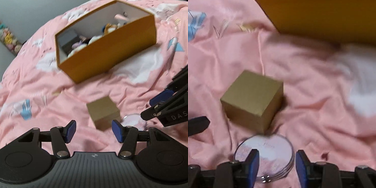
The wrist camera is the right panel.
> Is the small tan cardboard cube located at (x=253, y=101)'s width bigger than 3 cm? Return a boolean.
true
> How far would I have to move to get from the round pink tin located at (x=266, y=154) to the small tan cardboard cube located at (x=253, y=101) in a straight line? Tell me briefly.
Estimated: 6.4 cm.
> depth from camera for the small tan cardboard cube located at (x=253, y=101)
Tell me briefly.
Depth: 22.1 cm.
